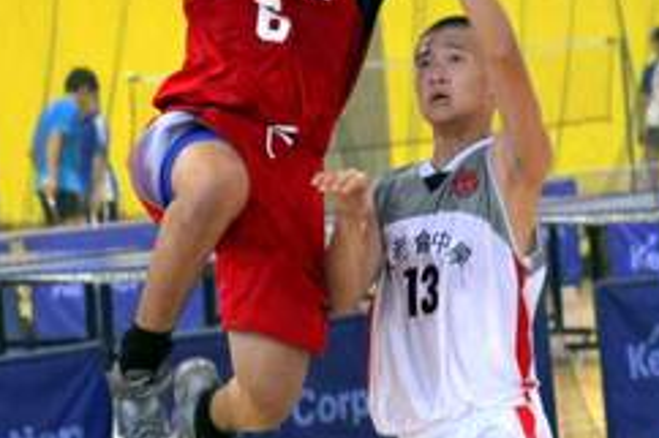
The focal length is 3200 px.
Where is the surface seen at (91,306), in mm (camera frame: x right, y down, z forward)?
(-1315, 481, 17686)

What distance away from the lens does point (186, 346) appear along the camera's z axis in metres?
14.3

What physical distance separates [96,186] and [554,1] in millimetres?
3598

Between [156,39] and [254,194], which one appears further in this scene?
[156,39]

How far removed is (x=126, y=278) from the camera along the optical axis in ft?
52.8

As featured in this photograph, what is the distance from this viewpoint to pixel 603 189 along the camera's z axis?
804 inches

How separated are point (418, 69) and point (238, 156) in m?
0.60

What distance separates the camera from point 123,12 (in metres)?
24.3

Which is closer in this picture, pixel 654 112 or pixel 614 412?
pixel 614 412

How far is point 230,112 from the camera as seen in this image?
8.09 meters

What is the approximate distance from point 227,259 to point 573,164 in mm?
16649

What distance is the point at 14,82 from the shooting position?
25.5 metres

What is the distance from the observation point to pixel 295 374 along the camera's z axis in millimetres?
8078

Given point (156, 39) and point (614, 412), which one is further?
point (156, 39)

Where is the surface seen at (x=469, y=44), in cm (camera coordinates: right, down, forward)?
(33, -41, 759)

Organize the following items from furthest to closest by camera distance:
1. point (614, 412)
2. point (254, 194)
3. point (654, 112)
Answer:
point (654, 112) > point (614, 412) > point (254, 194)

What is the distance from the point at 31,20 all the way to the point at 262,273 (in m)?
16.5

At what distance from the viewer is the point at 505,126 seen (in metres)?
7.61

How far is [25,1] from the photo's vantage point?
79.8 ft

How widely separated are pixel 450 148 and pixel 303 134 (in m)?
0.51

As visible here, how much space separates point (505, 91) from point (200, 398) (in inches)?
50.0

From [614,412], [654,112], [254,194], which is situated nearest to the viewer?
[254,194]

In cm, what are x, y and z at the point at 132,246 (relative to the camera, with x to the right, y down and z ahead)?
(-127, 17, 2057)
